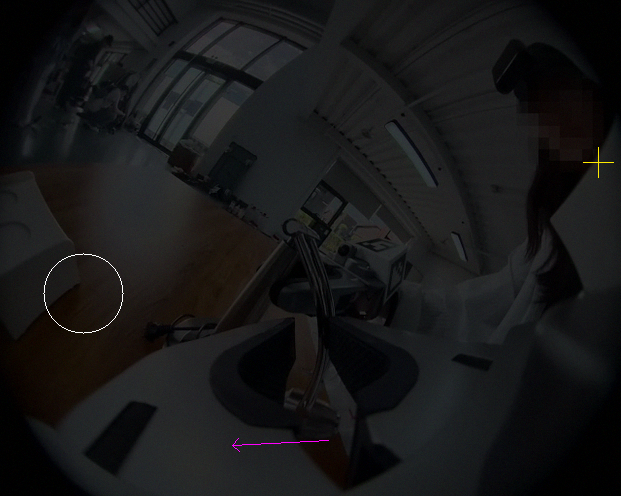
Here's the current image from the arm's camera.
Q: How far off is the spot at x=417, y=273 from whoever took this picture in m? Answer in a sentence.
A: The spot at x=417, y=273 lies at roughly 4.16 m from the camera.
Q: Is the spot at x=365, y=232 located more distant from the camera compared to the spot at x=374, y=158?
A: yes
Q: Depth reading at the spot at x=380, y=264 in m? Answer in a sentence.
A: Relative to the camera, the spot at x=380, y=264 sits at a depth of 0.17 m.
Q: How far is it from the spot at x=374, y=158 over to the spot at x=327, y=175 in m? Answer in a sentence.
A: The Euclidean distance from the spot at x=374, y=158 to the spot at x=327, y=175 measures 1.17 m.
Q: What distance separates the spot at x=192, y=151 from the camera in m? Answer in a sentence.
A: In this image, the depth of the spot at x=192, y=151 is roughly 2.33 m.
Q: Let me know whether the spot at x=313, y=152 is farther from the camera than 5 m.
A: no
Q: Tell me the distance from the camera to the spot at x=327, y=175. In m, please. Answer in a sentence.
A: The z-distance from the camera to the spot at x=327, y=175 is 3.35 m.
